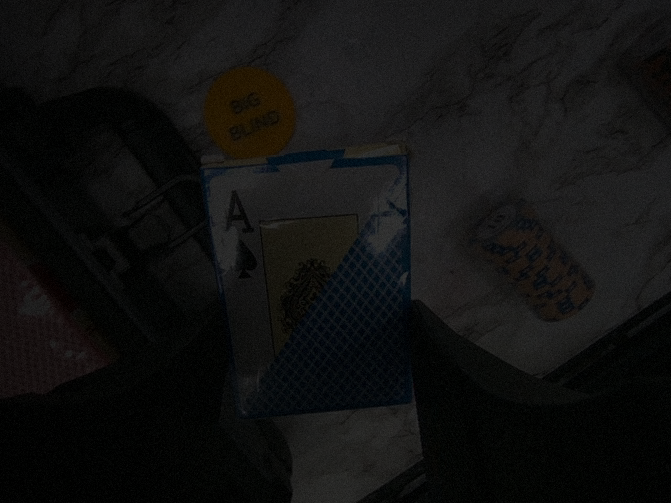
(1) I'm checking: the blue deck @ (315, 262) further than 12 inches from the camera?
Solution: nope
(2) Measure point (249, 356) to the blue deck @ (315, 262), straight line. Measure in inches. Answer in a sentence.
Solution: Taking depth into account, point (249, 356) and the blue deck @ (315, 262) are 1.6 inches apart.
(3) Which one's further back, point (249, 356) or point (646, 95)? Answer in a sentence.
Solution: Ranking point (249, 356) and point (646, 95) by depth, the farther comes out as point (646, 95).
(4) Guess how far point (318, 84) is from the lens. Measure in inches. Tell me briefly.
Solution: The range from the camera to point (318, 84) is 8.9 inches.
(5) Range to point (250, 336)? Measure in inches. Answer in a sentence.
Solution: Seen from the camera, point (250, 336) lies at a depth of 5.3 inches.
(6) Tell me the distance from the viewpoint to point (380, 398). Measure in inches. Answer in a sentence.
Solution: The distance from the camera to point (380, 398) comes out to 5.8 inches.
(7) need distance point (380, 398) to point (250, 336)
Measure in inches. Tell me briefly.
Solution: The 3D distance between point (380, 398) and point (250, 336) comes to 2.0 inches.
